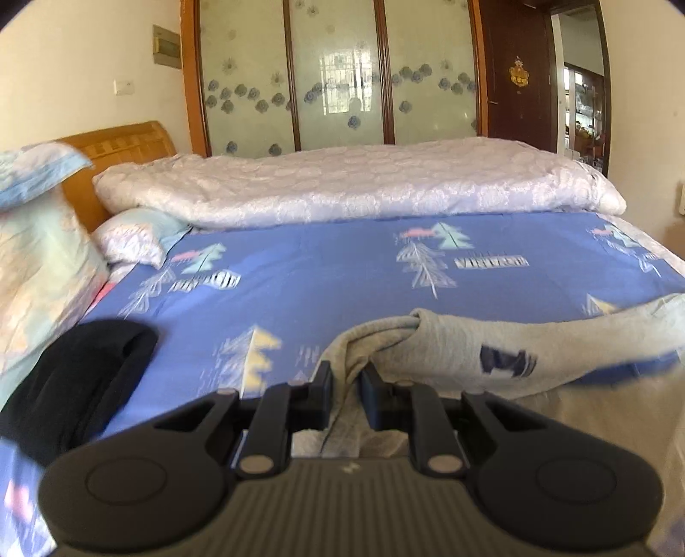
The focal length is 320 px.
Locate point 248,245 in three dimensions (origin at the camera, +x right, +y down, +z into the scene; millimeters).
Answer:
(-245, -125, 739)

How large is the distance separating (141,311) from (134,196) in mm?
562

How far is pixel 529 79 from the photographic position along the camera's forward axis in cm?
187.9

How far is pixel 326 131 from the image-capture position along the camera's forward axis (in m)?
1.92

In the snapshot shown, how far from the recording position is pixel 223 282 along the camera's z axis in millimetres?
588

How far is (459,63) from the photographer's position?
1.65 m

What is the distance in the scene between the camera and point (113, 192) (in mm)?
836

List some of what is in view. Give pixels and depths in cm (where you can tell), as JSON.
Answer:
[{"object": "wooden headboard", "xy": [124, 142], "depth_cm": 102.9}, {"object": "floral pillow", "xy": [39, 257]}, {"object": "blue patterned bedsheet", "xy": [320, 274], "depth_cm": 59.3}, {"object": "rolled white quilt", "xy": [364, 184], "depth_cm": 89.2}, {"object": "glass wardrobe doors", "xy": [333, 77]}, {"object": "grey pants", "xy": [471, 343]}]

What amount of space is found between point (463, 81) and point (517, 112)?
64.3cm

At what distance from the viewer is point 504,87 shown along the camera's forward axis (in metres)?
1.91

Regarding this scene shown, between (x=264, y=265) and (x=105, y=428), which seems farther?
(x=264, y=265)

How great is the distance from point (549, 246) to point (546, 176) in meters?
0.33

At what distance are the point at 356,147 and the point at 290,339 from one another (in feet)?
4.05

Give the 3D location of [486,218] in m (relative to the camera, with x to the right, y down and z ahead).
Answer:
(0.368, -0.215, 0.801)

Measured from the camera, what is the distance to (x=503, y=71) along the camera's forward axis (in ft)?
6.04

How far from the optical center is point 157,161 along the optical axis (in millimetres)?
1225

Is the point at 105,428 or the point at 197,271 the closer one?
the point at 105,428
